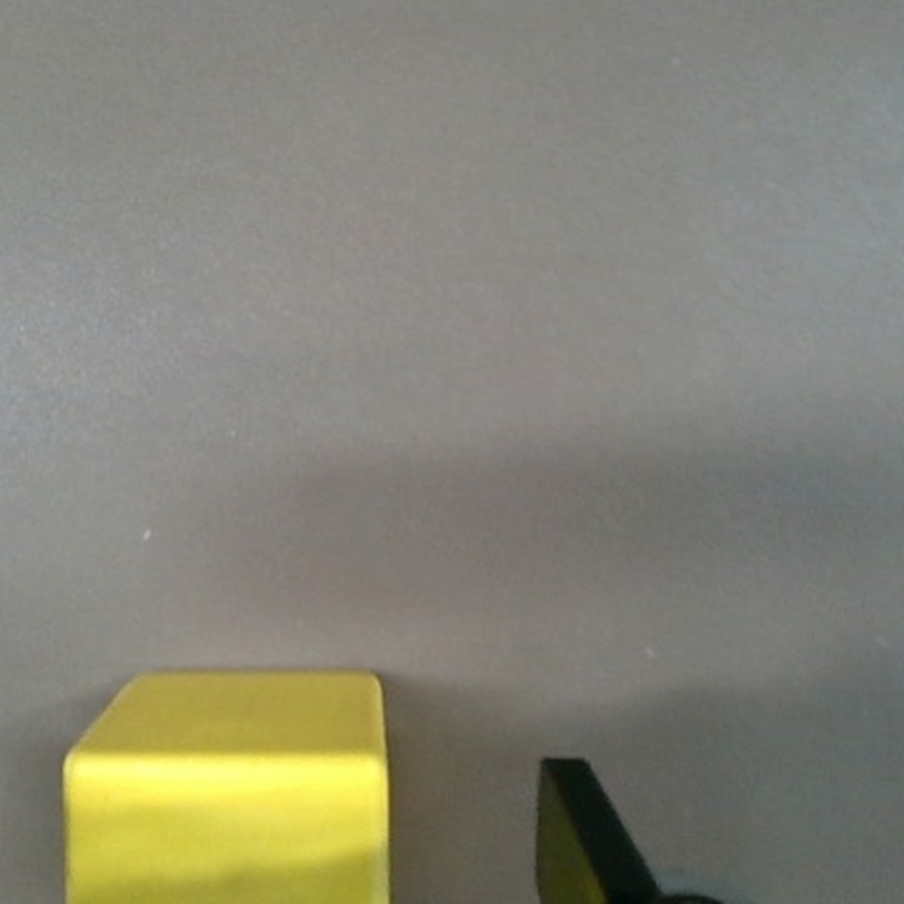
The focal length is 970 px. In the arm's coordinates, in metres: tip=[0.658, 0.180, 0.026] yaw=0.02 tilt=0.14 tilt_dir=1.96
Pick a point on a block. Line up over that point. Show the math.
Block: at (226, 852)
Where the gripper would land: (263, 782)
Gap right in the image: about -0.003 m
Gap up in the image: about -0.004 m
Image right, in the arm's axes = (cos(yaw), sin(yaw)) = (cos(0.02), sin(0.02)) = (1.000, 0.020)
Image up, in the arm's axes = (-sin(yaw), cos(yaw)) = (-0.020, 1.000)
Move = gap right * image right + gap up * image up = -0.003 * (1.000, 0.020) + (-0.004) * (-0.020, 1.000) = (-0.003, -0.004) m
Goal = tip + move = (0.658, 0.180) + (-0.003, -0.004) = (0.655, 0.176) m
Length of the move = sqrt((-0.003)^2 + (-0.004)^2) = 0.005 m
Lined up before moving (within 0.02 m)? 0.005 < 0.02, so yes
